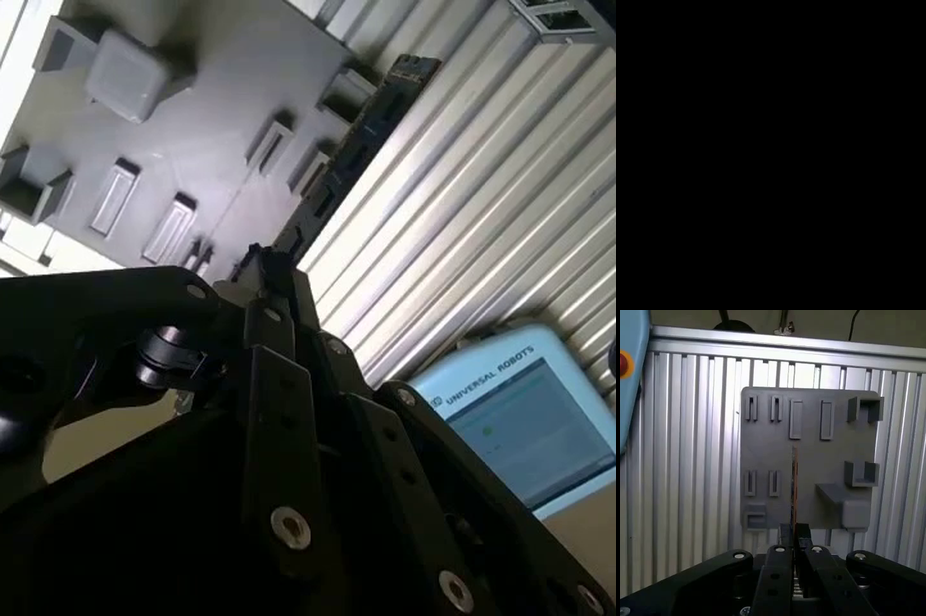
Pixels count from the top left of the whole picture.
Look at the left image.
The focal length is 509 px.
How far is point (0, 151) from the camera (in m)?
0.358
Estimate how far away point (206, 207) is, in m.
0.374
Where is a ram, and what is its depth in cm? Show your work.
Pixel: (344, 160)
Edge pixels: (284, 251), (421, 58)
Size in pixels = √((421 − 284)² + (251 − 58)²) = 237 px
Physical size ≈ 6.9 cm
Depth = focal length × physical size ÷ size in pixels = 509 × 6.9 ÷ 237 = 14.8 cm
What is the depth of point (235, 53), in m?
0.327
